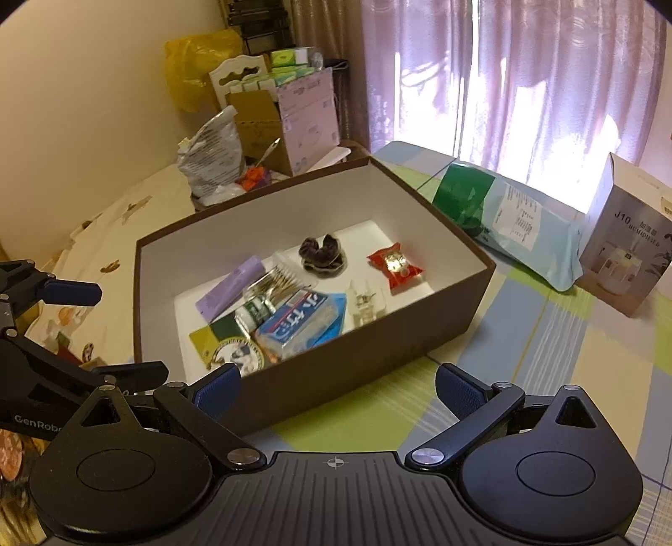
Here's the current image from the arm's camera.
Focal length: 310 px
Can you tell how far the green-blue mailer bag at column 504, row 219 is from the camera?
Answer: 41.6 cm.
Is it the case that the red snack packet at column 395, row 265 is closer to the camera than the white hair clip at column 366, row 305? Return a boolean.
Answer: False
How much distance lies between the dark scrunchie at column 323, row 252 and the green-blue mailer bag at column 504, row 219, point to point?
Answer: 27.8 cm.
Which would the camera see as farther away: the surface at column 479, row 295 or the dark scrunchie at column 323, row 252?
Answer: The dark scrunchie at column 323, row 252.
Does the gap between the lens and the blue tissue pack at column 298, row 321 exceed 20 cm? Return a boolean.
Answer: True
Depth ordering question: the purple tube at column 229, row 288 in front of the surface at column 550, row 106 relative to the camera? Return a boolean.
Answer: True
